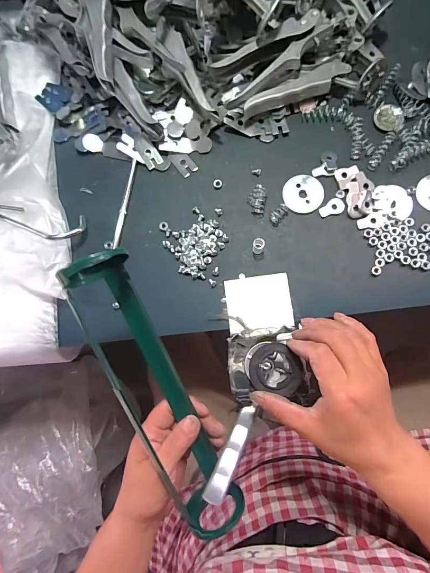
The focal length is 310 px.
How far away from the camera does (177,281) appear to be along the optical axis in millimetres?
356

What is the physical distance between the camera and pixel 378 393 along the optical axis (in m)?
0.232

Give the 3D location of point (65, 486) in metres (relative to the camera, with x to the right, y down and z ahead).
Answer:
(-0.254, 0.343, 0.518)

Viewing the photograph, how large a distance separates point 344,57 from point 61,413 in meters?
0.709

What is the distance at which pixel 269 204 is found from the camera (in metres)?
0.365

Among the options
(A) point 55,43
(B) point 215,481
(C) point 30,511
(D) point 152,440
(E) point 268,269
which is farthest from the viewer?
(C) point 30,511

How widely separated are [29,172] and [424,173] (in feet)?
1.508

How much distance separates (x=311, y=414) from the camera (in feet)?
0.796

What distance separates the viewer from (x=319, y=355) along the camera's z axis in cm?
23.8

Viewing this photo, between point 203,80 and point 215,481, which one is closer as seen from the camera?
point 215,481

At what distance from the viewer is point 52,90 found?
435 mm

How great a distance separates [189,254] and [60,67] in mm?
317

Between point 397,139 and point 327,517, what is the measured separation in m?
0.430

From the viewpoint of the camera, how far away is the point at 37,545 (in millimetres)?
507

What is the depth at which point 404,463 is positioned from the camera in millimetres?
230

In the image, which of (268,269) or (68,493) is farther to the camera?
(68,493)

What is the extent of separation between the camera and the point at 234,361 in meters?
0.303

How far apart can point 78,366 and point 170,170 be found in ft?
1.606

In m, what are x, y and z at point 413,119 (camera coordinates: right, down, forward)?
(0.234, -0.195, 0.360)

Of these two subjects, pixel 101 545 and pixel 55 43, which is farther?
pixel 55 43

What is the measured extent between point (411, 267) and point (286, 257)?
138 millimetres

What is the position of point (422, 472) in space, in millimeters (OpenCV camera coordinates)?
(170, 152, 230)

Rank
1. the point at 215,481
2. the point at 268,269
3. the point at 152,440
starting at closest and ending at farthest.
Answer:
the point at 215,481 < the point at 152,440 < the point at 268,269
